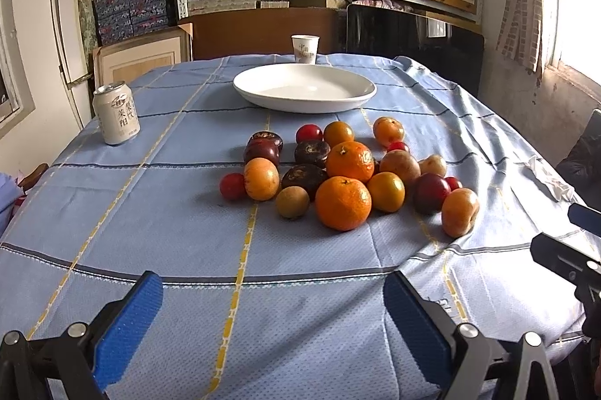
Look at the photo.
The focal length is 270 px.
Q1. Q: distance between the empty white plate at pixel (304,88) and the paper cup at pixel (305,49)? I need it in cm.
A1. Approximately 20.1 cm

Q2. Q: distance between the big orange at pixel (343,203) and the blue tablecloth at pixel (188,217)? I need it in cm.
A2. Approximately 13.9 cm

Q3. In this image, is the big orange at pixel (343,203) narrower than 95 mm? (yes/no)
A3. Yes

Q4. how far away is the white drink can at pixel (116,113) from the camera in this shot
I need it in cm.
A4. Approximately 33.6 cm

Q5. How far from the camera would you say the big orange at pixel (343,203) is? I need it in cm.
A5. Approximately 20.4 cm

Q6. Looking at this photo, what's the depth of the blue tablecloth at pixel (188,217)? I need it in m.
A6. Approximately 0.243 m

